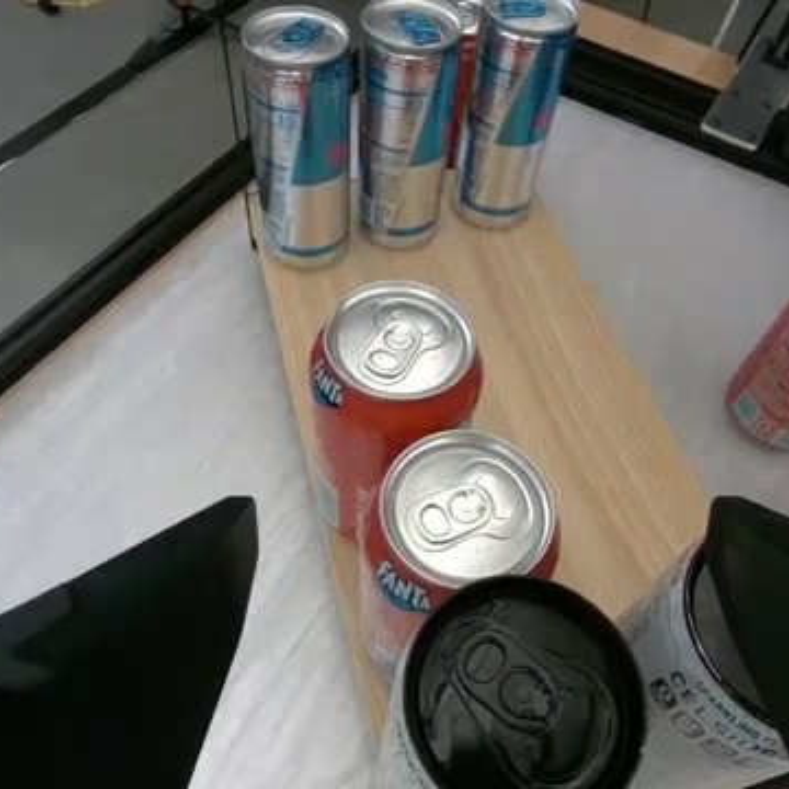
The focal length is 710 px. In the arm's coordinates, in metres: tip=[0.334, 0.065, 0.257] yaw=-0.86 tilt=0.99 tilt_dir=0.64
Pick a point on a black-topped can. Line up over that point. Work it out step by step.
Black-topped can: at (516, 713)
Where the gripper would land: (430, 651)
Offset right in the image ≈ 0.019 m
Offset up in the image ≈ -0.012 m
Image right, in the arm's axes = (cos(yaw), sin(yaw)) = (cos(-0.86), sin(-0.86)) = (0.652, -0.758)
Image up, in the arm's axes = (-sin(yaw), cos(yaw)) = (0.758, 0.652)
Move = offset right * image right + offset up * image up = 0.019 * (0.652, -0.758) + (-0.012) * (0.758, 0.652) = (0.003, -0.022) m
Target = tip + move = (0.334, 0.065) + (0.003, -0.022) = (0.337, 0.043) m
Length of the move = sqrt(0.003^2 + (-0.022)^2) = 0.022 m
Lined up before moving (within 0.02 m)? 0.022 >= 0.02, so no
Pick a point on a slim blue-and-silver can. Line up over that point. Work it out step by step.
Slim blue-and-silver can: at (296, 40)
Where the gripper would land: (430, 651)
Offset right in the image ≈ -0.057 m
Offset up in the image ≈ 0.289 m
Image right, in the arm's axes = (cos(yaw), sin(yaw)) = (cos(-0.86), sin(-0.86)) = (0.652, -0.758)
Image up, in the arm's axes = (-sin(yaw), cos(yaw)) = (0.758, 0.652)
Move = offset right * image right + offset up * image up = -0.057 * (0.652, -0.758) + 0.289 * (0.758, 0.652) = (0.182, 0.232) m
Target = tip + move = (0.334, 0.065) + (0.182, 0.232) = (0.516, 0.297) m
Length of the move = sqrt(0.182^2 + 0.232^2) = 0.295 m
Lined up before moving (within 0.02 m)? 0.295 >= 0.02, so no
